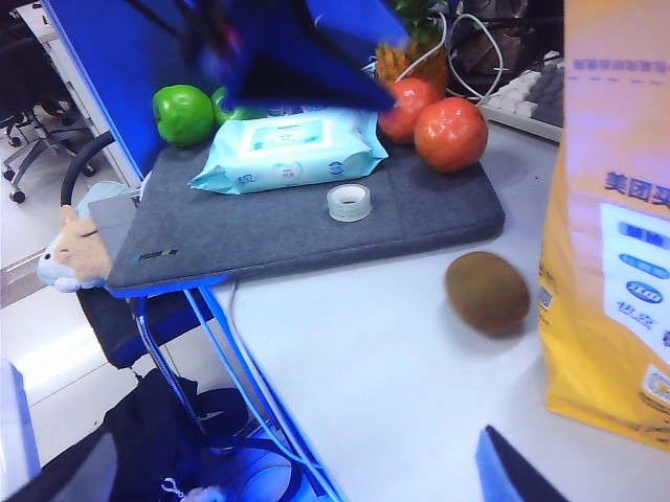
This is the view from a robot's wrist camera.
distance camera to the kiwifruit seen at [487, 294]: 37.2 cm
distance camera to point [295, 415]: 36.6 cm
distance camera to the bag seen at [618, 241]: 20.2 cm
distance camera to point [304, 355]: 40.7 cm
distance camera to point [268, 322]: 44.4 cm
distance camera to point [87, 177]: 262.6 cm
